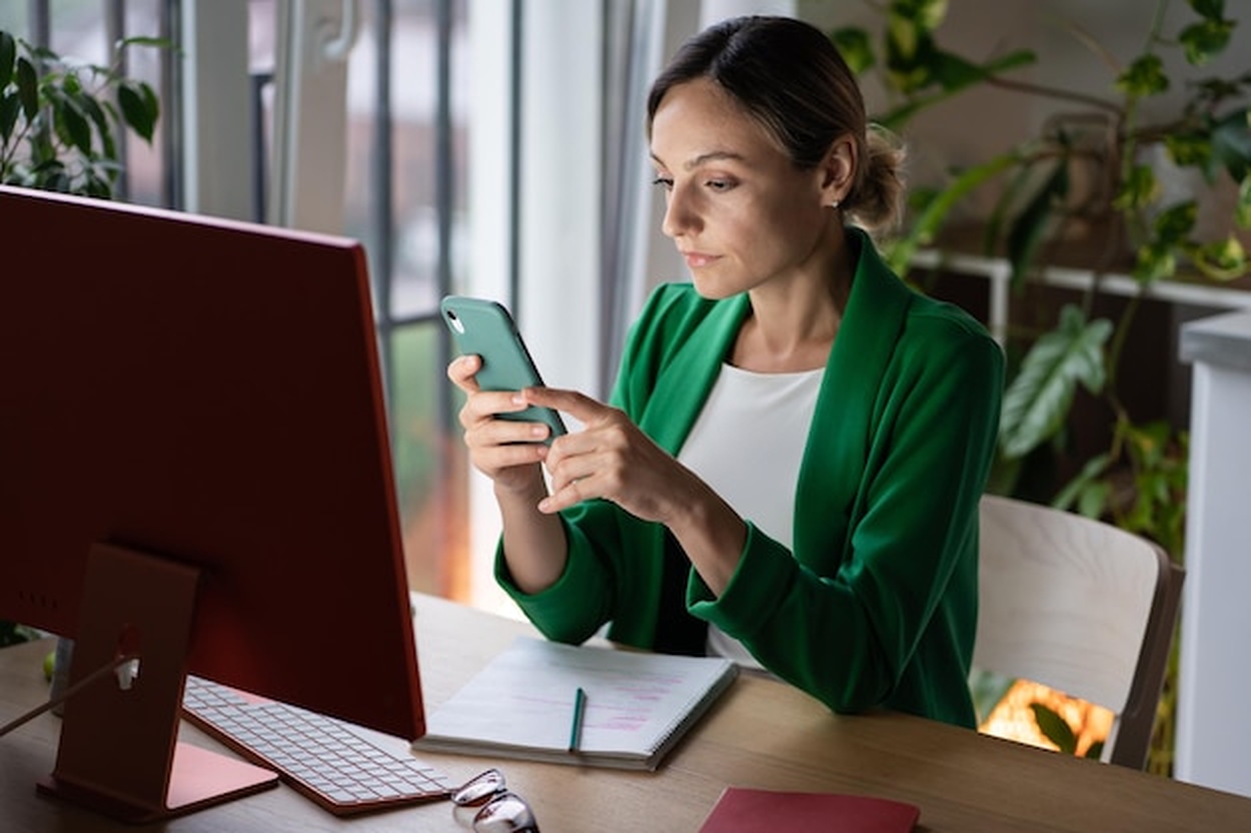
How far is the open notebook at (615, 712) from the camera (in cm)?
138.7
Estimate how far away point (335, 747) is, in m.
1.295
